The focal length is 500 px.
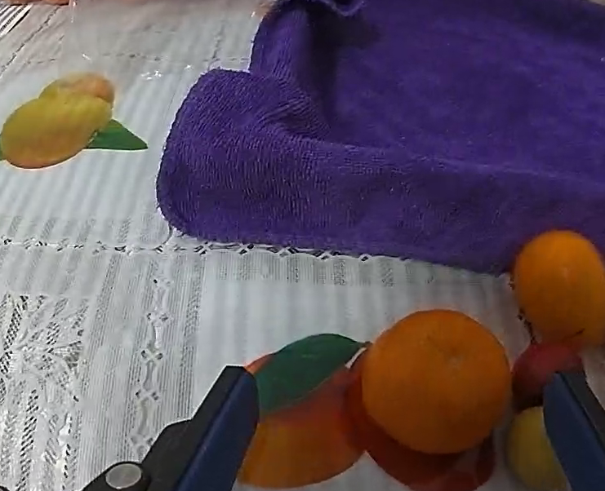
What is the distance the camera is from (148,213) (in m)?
0.178

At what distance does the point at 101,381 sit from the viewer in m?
0.138

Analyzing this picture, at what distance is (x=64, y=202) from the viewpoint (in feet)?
0.588

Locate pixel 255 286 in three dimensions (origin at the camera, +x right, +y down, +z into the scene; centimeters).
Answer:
(-1.5, 1.3, 16.1)

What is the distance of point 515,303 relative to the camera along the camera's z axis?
0.532 ft

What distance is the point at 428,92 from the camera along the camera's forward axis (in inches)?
9.04

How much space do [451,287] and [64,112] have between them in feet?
0.610

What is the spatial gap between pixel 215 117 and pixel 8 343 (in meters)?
0.100

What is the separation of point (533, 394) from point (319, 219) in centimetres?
8.5

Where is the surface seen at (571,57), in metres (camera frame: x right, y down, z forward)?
(0.171, -0.126, 0.279)

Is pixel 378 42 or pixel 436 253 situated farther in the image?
pixel 378 42

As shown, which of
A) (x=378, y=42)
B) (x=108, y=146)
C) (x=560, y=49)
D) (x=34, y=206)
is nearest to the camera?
(x=34, y=206)

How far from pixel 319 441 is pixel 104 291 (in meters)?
0.084

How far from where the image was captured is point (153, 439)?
0.420ft

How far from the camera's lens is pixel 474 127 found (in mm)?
215

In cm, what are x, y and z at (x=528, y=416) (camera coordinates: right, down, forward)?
(6.0, 4.7, 12.1)

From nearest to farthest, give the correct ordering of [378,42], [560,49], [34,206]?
1. [34,206]
2. [378,42]
3. [560,49]

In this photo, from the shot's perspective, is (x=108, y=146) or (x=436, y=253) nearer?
(x=436, y=253)

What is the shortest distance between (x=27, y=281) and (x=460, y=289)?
151 mm

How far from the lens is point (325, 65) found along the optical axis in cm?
22.5

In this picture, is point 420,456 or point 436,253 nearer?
point 420,456

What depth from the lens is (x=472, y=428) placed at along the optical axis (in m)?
0.117

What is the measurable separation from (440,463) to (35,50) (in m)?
0.286
